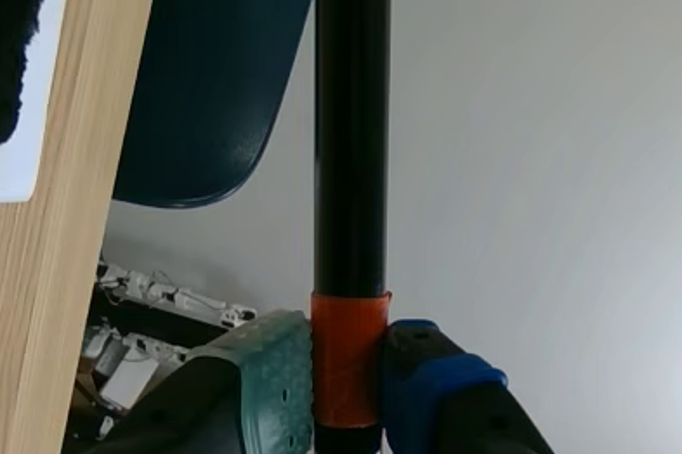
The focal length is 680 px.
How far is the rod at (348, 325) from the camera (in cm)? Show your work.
Real span ≈ 1.3 cm
Edge pixels: (311, 325), (384, 326)
Span in pixels = √((384 − 311)² + (326 − 325)²) = 73 px
Distance from the camera = focal length × real span ÷ span in pixels = 680 × 1.3 ÷ 73 = 12.1 cm
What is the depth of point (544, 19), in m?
1.14
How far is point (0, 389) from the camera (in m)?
0.42
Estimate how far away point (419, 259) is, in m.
1.57
